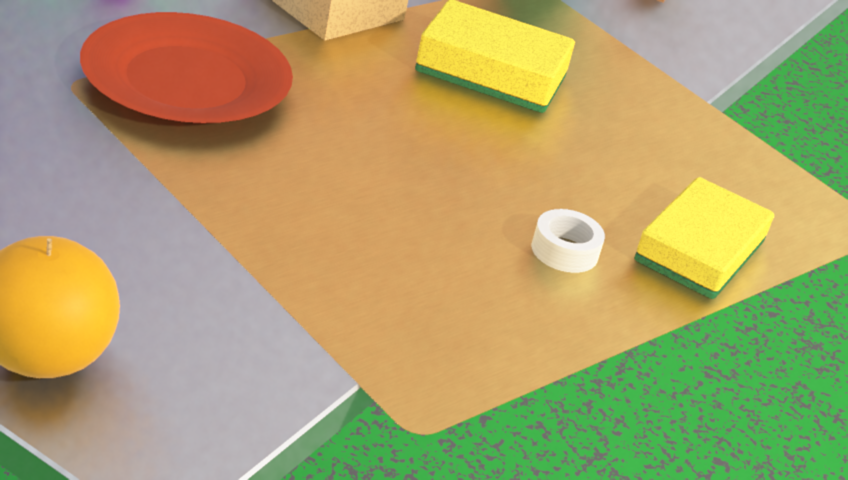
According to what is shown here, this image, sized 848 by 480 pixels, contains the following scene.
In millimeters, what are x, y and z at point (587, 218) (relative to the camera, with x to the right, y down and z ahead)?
(114, -15, 1074)

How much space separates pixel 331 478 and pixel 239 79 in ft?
3.648

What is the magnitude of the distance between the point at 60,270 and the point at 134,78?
1.083 ft

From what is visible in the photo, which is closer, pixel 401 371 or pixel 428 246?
pixel 401 371

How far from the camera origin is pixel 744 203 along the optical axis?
111.4 centimetres

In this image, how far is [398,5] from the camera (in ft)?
4.208

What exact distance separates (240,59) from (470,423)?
4.041 ft

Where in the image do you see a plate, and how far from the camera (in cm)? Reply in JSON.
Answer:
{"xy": [186, 67], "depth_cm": 116.6}

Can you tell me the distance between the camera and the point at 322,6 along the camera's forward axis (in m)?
1.234

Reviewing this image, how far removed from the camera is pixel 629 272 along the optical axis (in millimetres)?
1064

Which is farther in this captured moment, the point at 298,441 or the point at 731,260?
the point at 731,260

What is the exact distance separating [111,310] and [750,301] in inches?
78.85

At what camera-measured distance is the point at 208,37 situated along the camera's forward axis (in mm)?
1197

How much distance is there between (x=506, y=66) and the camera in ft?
3.951

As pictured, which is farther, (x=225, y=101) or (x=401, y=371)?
(x=225, y=101)

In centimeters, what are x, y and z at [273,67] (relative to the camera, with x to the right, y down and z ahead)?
(-11.5, -13.1, 117.3)

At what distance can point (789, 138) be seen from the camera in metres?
3.209

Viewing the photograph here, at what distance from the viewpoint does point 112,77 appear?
1.123m
